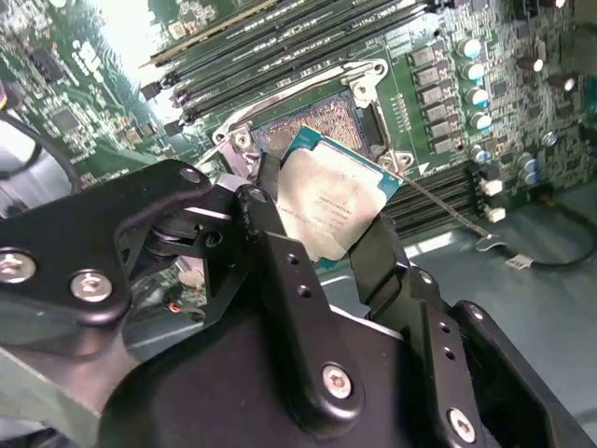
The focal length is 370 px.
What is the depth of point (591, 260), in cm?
19.4
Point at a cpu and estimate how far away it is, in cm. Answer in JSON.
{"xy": [333, 206], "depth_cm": 14.4}
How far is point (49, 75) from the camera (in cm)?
19.2
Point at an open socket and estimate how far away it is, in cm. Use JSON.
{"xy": [334, 117], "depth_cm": 20.4}
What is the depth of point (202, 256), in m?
0.106
